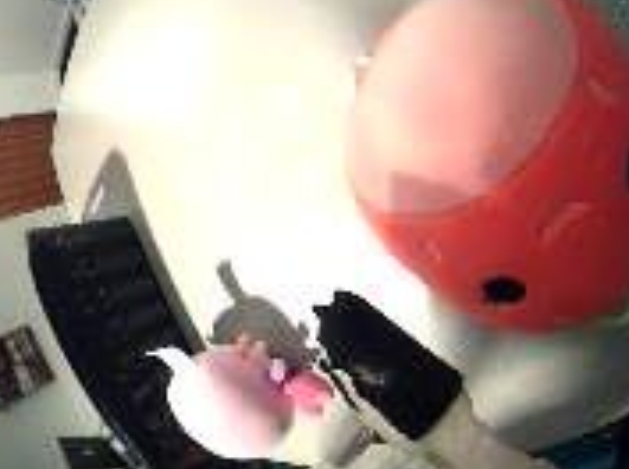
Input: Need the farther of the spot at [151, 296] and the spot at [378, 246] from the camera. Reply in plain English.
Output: The more distant is the spot at [151, 296].
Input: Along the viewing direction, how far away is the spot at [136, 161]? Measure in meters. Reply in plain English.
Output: I'd estimate 0.276 m.
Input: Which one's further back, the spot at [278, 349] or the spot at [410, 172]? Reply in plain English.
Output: The spot at [278, 349] is the farther one.
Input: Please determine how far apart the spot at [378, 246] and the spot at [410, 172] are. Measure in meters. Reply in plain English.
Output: Looks like 0.104 m.
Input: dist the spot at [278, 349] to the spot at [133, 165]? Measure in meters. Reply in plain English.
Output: I'd say 0.275 m.
